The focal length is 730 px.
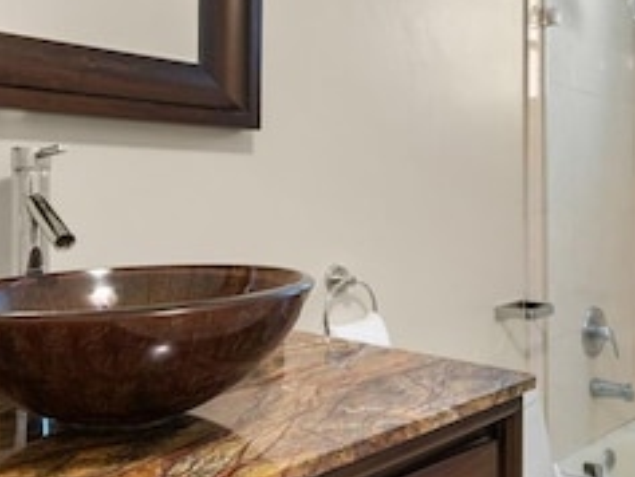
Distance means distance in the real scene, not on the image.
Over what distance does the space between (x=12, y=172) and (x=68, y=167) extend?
86 millimetres

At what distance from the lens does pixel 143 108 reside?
117 centimetres

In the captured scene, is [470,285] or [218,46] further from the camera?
[470,285]

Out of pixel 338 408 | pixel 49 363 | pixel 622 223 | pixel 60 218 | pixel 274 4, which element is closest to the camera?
pixel 49 363

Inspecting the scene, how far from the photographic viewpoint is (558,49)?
2.20 m

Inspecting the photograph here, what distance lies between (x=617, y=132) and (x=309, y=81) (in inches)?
61.1

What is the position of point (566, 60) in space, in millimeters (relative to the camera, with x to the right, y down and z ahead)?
(803, -572, 2244)

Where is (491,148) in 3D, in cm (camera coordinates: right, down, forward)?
(48, -25, 194)

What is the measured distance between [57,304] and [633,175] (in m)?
2.27

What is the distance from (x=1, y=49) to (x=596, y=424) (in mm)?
2181

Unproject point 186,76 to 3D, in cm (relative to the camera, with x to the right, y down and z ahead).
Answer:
(-21, -27, 121)

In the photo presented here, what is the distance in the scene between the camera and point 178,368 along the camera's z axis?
685mm

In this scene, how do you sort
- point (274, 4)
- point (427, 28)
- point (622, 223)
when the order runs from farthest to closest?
point (622, 223) > point (427, 28) > point (274, 4)

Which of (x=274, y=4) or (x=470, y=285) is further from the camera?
(x=470, y=285)

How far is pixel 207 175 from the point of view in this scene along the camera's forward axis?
1284 mm

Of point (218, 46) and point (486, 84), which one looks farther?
point (486, 84)

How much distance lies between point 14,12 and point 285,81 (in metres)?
0.50

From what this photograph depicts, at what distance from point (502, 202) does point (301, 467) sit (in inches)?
58.4

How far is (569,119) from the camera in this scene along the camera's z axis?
227 cm

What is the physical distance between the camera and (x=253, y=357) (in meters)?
0.75

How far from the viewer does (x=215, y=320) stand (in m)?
0.68

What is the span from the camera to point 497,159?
196cm

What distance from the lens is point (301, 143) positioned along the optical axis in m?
1.43
